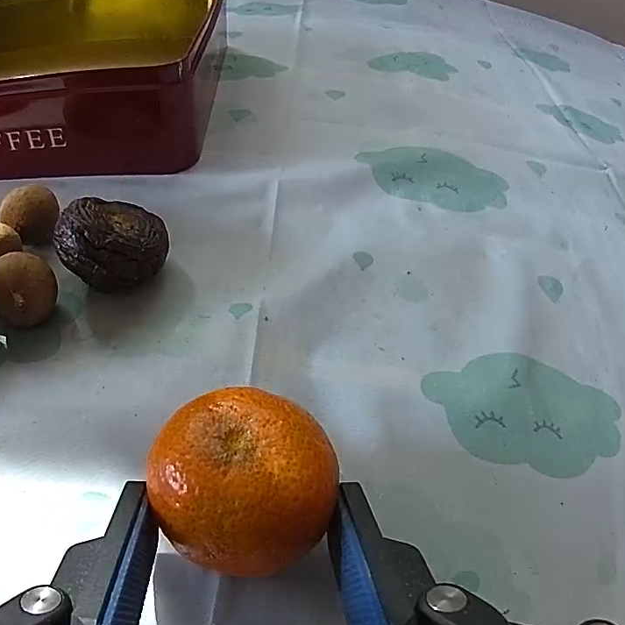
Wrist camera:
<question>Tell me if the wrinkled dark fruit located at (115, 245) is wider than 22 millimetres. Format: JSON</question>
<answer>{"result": true}</answer>
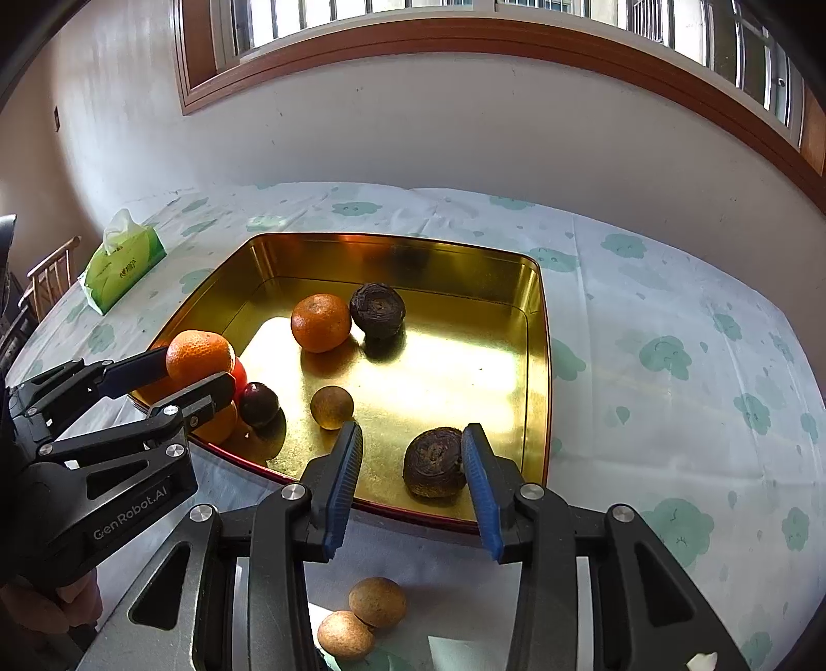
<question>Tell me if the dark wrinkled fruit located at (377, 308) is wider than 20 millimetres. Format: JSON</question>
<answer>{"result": true}</answer>
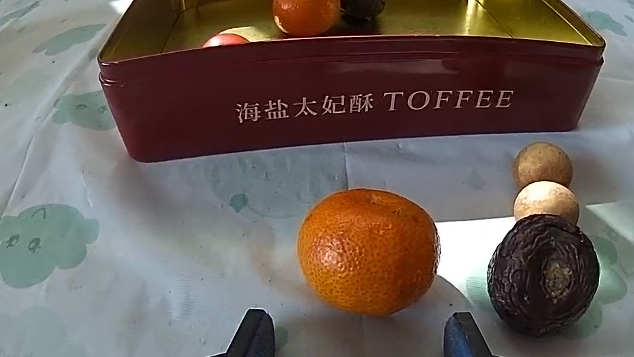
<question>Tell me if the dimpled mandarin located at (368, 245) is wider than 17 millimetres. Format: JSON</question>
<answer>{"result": true}</answer>
